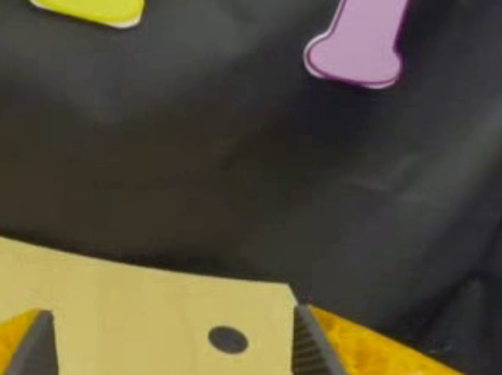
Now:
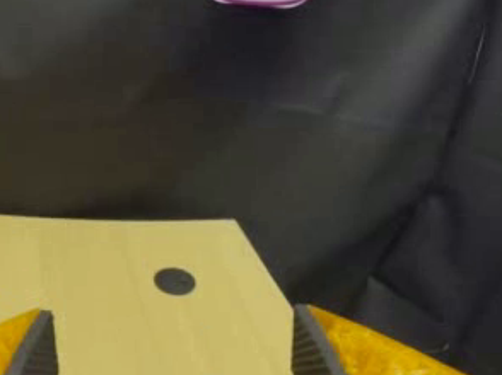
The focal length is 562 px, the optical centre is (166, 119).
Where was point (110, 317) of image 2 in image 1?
[163, 368]
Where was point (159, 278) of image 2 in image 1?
[213, 335]
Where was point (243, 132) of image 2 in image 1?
[310, 200]
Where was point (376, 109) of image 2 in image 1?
[438, 191]
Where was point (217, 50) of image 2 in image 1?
[303, 120]
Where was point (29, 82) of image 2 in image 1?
[113, 127]
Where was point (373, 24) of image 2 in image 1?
[448, 108]
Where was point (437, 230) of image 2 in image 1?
[474, 313]
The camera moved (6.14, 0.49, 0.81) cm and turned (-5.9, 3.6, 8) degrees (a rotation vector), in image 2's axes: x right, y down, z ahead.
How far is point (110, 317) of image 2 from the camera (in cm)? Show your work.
In image 1: (163, 368)
Lens distortion: too large to triangulate
Depth: about 63.5 cm
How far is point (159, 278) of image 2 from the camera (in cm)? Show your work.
In image 1: (213, 335)
Lens distortion: too large to triangulate
Depth: about 72.7 cm
